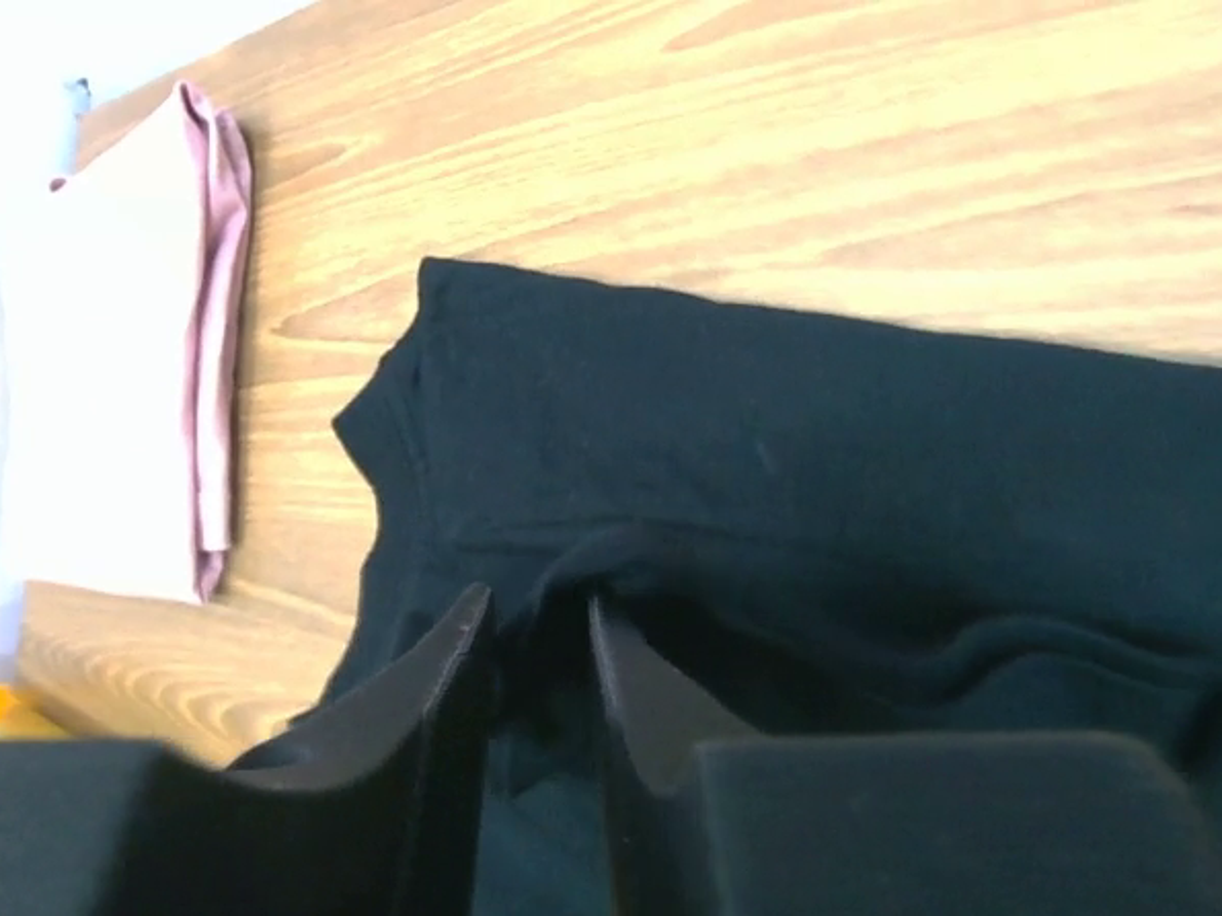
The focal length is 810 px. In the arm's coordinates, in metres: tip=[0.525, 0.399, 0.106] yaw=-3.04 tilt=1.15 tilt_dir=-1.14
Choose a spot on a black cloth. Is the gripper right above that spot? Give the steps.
Black cloth: at (877, 528)
Where the gripper would land: (703, 609)
Error right in the image ~ 0.044 m
Error up in the image ~ 0.017 m
Image right, in the arm's axes = (cos(yaw), sin(yaw)) = (cos(-3.04), sin(-3.04)) = (-0.995, -0.101)
Image up, in the arm's axes = (-sin(yaw), cos(yaw)) = (0.101, -0.995)
Move = error right * image right + error up * image up = 0.044 * (-0.995, -0.101) + 0.017 * (0.101, -0.995) = (-0.042, -0.021) m
New position = tip + move = (0.525, 0.399) + (-0.042, -0.021) = (0.483, 0.378) m
Length of the move = sqrt((-0.042)**2 + (-0.021)**2) = 0.047 m
Lined up (within 0.02 m)? 0.047 >= 0.02, so no
